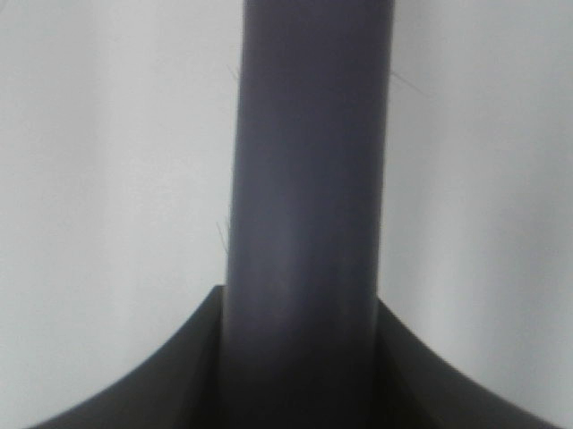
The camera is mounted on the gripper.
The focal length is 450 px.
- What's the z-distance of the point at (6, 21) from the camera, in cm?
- around 30.8 centimetres
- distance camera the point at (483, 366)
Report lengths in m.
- around 0.320 metres
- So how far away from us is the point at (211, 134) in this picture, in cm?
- around 31.3 centimetres
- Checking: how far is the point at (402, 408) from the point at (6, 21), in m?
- around 0.354 metres
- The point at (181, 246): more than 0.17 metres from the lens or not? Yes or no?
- yes
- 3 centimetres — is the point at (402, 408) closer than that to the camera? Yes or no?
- no
